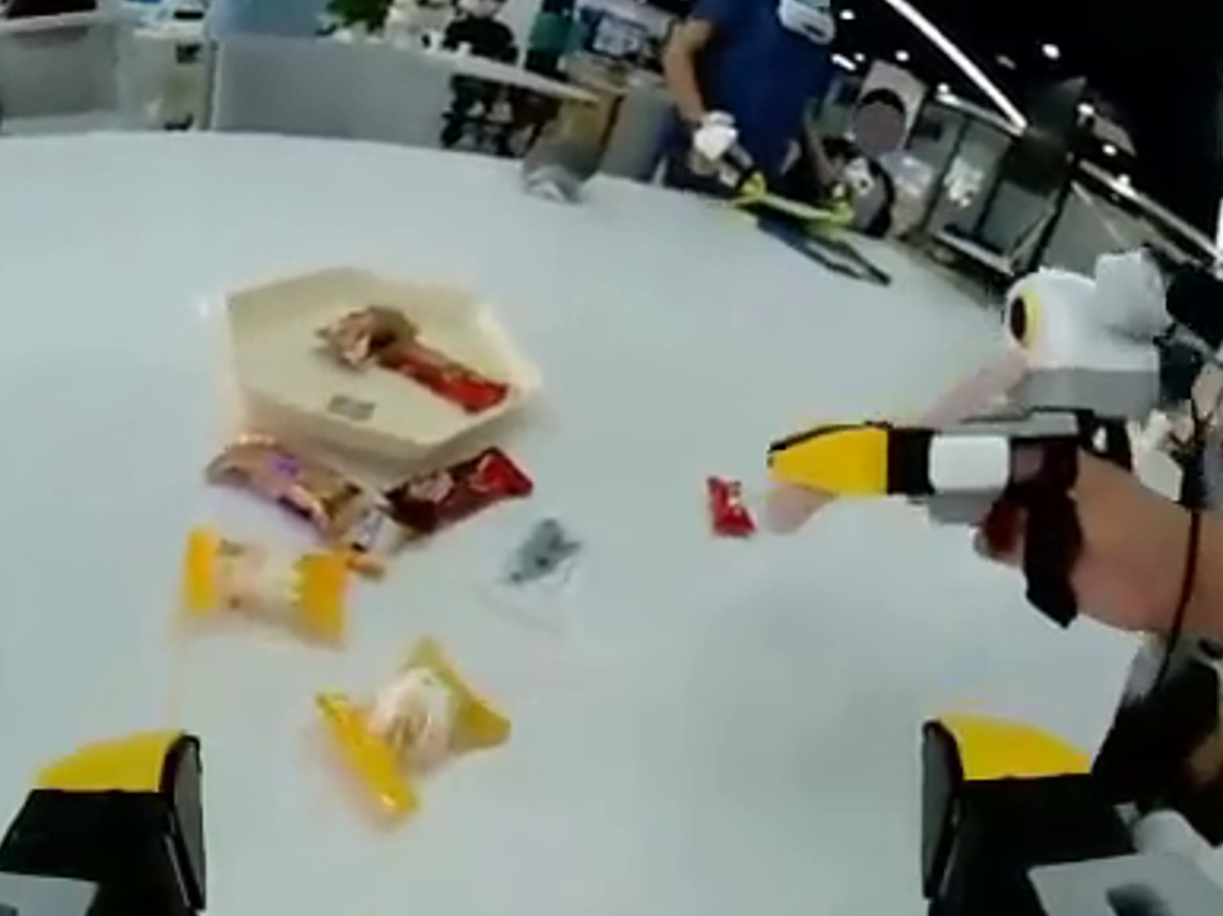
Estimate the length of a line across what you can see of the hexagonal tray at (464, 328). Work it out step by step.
True size ≈ 20.6 cm
Edge pixels: (228, 337), (530, 396)
Size in the image = √((530 - 228)² + (396 - 337)²) = 308 px
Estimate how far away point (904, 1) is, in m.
4.224
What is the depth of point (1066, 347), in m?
0.218
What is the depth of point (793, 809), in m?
0.251
